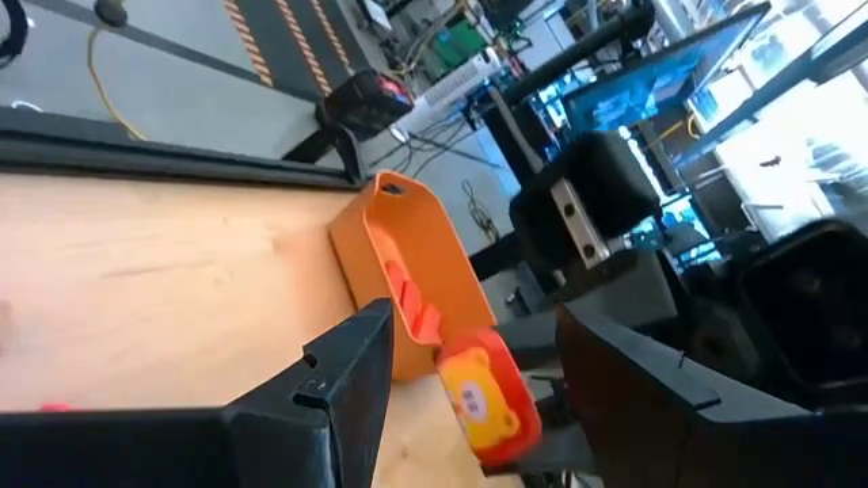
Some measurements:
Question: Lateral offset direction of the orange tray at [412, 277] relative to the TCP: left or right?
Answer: left

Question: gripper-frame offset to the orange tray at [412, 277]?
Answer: left 1.6 inches; down 6.2 inches; forward 15.2 inches

